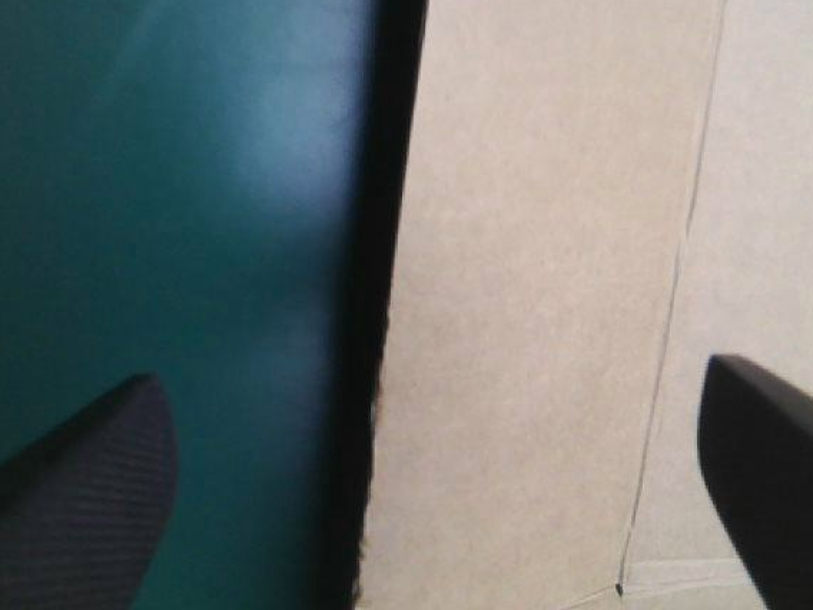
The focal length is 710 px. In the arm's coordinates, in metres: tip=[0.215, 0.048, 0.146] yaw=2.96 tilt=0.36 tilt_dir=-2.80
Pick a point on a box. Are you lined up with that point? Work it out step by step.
Box: at (548, 209)
Going straight down, the gripper lands at: (343, 296)
Error right in the picture ≈ 0.062 m
Error up in the picture ≈ 0.019 m
Picture right, in the arm's axes = (cos(yaw), sin(yaw)) = (cos(2.96), sin(2.96)) = (-0.984, 0.181)
Picture up, in the arm's axes = (-sin(yaw), cos(yaw)) = (-0.181, -0.984)
Move = error right × picture right + error up × picture up = 0.062 × (-0.984, 0.181) + 0.019 × (-0.181, -0.984) = (-0.064, -0.007) m
New position = tip + move = (0.215, 0.048) + (-0.064, -0.007) = (0.151, 0.041) m
Distance to move = √((-0.064)² + (-0.007)²) = 0.064 m
Lined up (within 0.02 m)? 0.064 ≥ 0.02, so no
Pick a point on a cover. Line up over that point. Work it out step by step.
Cover: at (527, 267)
Going straight down, the gripper lands at: (343, 296)
Error right in the picture ≈ 0.054 m
Error up in the picture ≈ 0.003 m
Picture right, in the arm's axes = (cos(yaw), sin(yaw)) = (cos(2.96), sin(2.96)) = (-0.984, 0.181)
Picture up, in the arm's axes = (-sin(yaw), cos(yaw)) = (-0.181, -0.984)
Move = error right × picture right + error up × picture up = 0.054 × (-0.984, 0.181) + 0.003 × (-0.181, -0.984) = (-0.054, 0.007) m
New position = tip + move = (0.215, 0.048) + (-0.054, 0.007) = (0.161, 0.055) m
Distance to move = √((-0.054)² + 0.007²) = 0.054 m
Lined up to begin with (within 0.02 m)? 0.054 ≥ 0.02, so no
